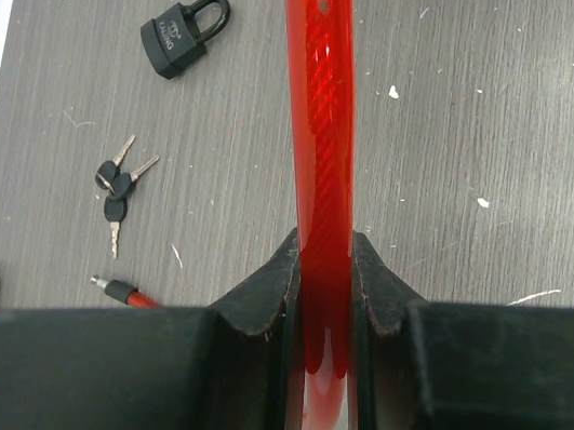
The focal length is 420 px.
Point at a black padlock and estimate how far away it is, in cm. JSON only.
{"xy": [173, 39], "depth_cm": 38.4}
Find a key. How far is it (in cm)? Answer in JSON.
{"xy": [108, 171], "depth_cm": 42.6}
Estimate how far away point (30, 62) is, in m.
0.503
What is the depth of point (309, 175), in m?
0.087
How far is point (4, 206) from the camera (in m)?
0.494
